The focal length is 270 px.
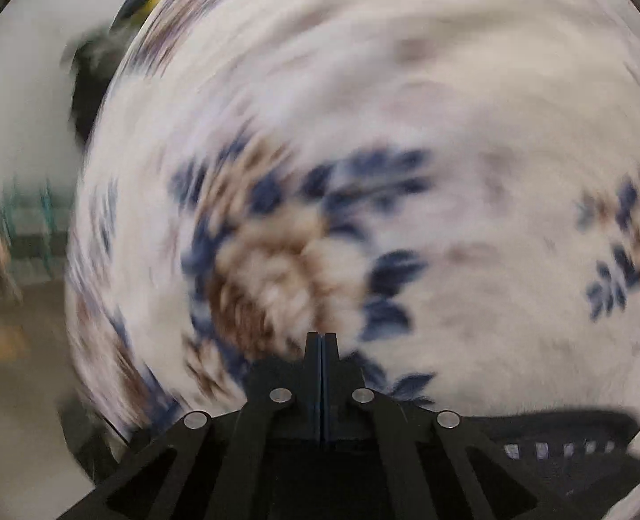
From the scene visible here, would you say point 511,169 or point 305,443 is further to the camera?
point 511,169

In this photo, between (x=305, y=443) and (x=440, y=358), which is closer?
(x=305, y=443)

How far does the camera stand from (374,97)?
133mm

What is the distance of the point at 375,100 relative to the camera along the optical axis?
5.25 inches

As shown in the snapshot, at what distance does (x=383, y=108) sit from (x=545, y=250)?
0.117m

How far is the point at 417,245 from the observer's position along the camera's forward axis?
5.29 inches

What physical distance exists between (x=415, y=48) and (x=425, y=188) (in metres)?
0.092

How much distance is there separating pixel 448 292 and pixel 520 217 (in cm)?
5.7

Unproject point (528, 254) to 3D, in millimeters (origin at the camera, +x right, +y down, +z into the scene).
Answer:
(108, -4, 111)

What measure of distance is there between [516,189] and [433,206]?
0.049 metres

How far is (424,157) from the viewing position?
0.419 ft

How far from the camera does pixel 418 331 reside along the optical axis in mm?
138

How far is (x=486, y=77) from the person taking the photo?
0.107 m

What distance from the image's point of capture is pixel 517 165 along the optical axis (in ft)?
0.356

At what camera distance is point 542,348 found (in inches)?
4.30

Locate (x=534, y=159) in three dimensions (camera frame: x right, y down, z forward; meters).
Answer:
(0.114, -0.055, 0.104)

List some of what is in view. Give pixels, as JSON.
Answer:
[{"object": "pale patterned band", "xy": [567, 448]}]

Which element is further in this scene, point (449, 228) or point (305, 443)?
point (449, 228)
